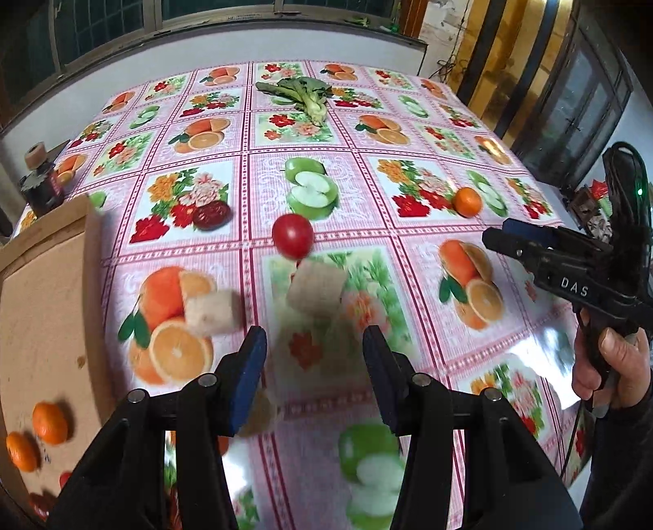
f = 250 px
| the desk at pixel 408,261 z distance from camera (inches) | 7.7 |
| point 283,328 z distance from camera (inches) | 6.2 |
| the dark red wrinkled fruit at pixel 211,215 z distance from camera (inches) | 7.1 |
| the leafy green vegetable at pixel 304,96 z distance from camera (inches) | 11.6 |
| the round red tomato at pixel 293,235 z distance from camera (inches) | 6.7 |
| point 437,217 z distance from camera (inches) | 8.9 |
